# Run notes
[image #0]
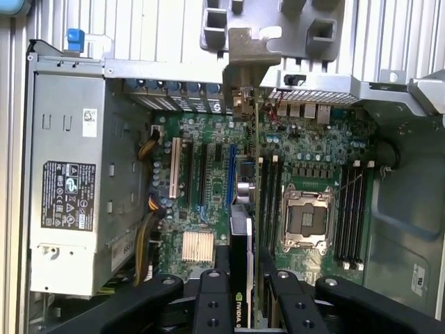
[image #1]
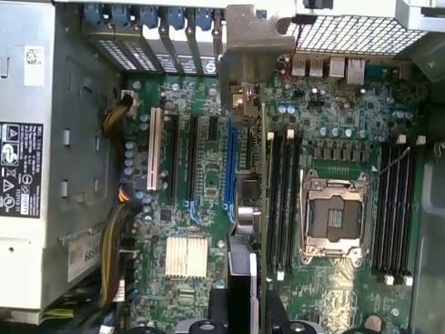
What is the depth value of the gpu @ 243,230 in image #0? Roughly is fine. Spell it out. fifteen centimetres
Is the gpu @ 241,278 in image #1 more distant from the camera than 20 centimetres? no
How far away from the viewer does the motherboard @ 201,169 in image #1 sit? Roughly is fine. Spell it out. thirty-nine centimetres
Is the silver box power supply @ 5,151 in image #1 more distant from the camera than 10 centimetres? yes
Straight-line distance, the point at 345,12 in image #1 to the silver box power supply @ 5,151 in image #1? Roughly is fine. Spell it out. twenty-four centimetres
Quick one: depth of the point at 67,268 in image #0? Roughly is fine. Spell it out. twenty-six centimetres
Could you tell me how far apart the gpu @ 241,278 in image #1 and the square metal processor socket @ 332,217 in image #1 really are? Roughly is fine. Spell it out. twenty-seven centimetres
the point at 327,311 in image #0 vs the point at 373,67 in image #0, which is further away the point at 373,67 in image #0
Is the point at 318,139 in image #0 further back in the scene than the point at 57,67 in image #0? yes
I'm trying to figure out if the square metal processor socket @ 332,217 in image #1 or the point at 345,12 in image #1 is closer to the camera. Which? the point at 345,12 in image #1
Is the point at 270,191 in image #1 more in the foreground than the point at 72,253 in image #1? no
